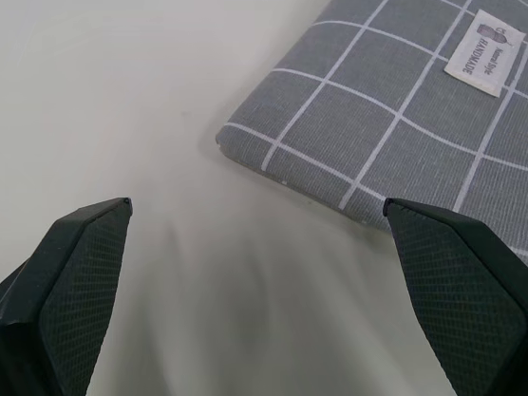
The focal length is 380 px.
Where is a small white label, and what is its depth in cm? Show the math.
Location: (482, 61)
Opposite edges: (462, 40), (512, 65)
Size in pixels = sqrt((512 - 462)^2 + (65 - 40)^2) = 56 px
Real size ≈ 2.5 cm
Distance from the camera = focal length * real size / size in pixels = 380 * 2.5 / 56 = 17.0 cm
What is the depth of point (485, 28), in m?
0.184
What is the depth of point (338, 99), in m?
0.159
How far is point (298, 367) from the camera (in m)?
0.115
